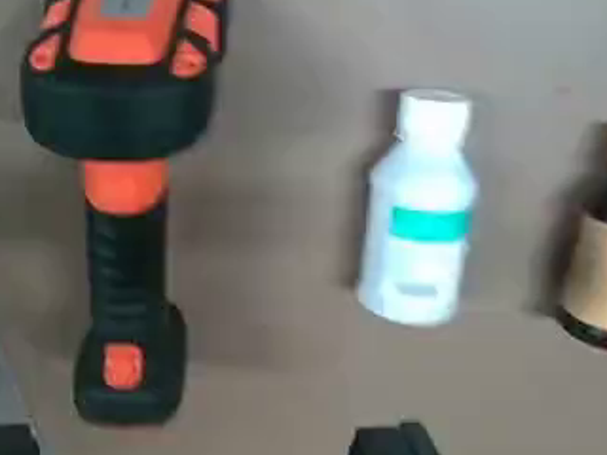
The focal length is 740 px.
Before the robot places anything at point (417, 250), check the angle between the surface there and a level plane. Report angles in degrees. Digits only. 10
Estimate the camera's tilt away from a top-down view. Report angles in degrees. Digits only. 23
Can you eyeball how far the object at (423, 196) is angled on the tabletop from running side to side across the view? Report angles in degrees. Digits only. 85
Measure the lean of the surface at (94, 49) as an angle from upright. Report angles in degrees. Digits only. 43
